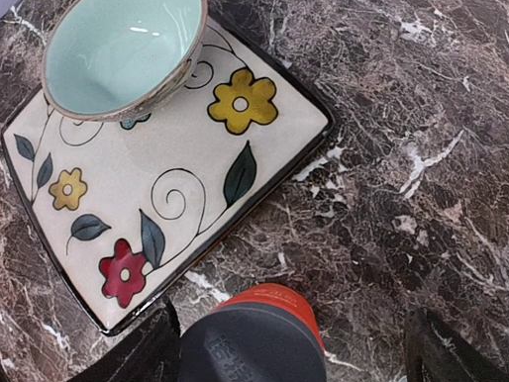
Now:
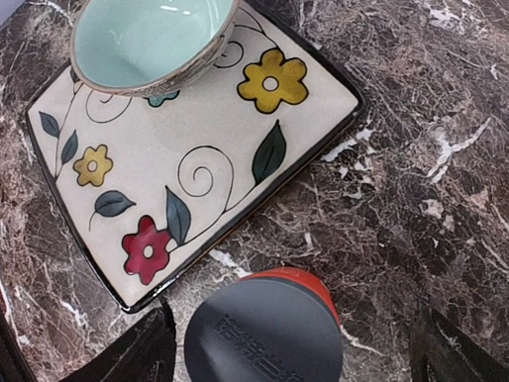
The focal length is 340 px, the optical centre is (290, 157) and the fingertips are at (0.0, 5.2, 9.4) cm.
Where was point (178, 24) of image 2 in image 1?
[148, 45]
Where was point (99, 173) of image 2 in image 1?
[74, 197]
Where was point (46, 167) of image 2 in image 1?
[22, 191]
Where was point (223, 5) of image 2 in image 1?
[191, 26]
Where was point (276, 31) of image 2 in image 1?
[246, 50]
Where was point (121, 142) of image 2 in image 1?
[95, 165]
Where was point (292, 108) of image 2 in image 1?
[262, 128]
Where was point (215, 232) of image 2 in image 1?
[189, 254]
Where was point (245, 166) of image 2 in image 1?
[216, 188]
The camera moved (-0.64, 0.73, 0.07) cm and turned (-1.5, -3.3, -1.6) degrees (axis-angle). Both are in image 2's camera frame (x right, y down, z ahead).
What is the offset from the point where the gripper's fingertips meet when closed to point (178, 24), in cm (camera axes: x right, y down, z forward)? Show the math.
Match in image 1: (148, 45)
Lens distortion: too large to triangulate
Estimated depth ≈ 22.1 cm
Right of the camera ≈ -8.0 cm
Down from the camera ≈ -9.5 cm
From the fingertips = (right, down, depth) − fingertips = (-8.0, -9.5, 22.1) − (0.0, 5.2, 9.4) = (-8.0, -14.7, 12.7) cm
Is that point where the fingertips would close? no
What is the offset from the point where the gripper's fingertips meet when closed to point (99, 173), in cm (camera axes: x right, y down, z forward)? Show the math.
Match in image 1: (74, 197)
Lens distortion: too large to triangulate
Estimated depth ≈ 22.1 cm
Right of the camera ≈ -14.0 cm
Down from the camera ≈ 1.2 cm
From the fingertips = (right, down, depth) − fingertips = (-14.0, 1.2, 22.1) − (0.0, 5.2, 9.4) = (-14.0, -4.0, 12.7) cm
Is that point where the fingertips would close? no
